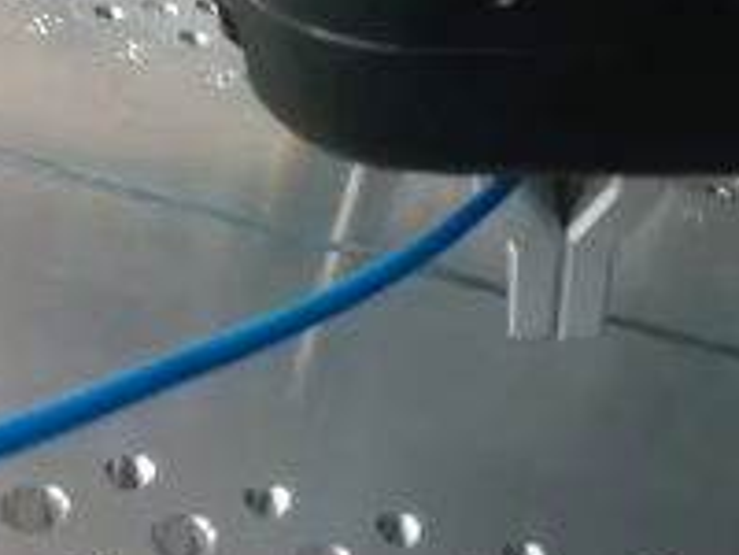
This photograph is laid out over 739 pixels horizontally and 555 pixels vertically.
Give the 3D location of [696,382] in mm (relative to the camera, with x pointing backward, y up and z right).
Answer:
(-219, -21, 65)

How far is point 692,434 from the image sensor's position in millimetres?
205

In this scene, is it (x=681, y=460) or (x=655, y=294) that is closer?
(x=681, y=460)

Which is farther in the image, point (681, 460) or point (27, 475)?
point (681, 460)

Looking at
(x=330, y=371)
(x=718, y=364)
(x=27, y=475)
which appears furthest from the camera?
(x=718, y=364)

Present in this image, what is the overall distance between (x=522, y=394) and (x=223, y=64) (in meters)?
0.117

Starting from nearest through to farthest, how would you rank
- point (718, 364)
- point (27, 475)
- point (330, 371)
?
point (27, 475) < point (330, 371) < point (718, 364)

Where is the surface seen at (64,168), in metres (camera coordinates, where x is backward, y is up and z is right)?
(-0.221, 0.021, -0.058)

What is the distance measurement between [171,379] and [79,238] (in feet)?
0.139

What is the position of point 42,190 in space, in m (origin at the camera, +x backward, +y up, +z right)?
(-0.213, 0.016, -0.060)

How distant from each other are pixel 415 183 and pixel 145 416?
9.8cm

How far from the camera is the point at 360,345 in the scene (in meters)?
0.201

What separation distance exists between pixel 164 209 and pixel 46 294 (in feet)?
0.113

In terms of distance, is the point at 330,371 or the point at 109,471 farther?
the point at 330,371

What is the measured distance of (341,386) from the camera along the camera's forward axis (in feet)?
0.628

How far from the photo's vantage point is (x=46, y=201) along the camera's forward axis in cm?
21.1

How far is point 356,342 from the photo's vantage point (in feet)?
0.661

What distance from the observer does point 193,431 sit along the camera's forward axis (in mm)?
175

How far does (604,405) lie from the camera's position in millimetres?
205

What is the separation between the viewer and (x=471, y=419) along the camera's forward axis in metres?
0.193

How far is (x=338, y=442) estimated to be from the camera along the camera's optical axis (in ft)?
0.592

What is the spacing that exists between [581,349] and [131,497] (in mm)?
95

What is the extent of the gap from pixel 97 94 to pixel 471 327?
3.78 inches
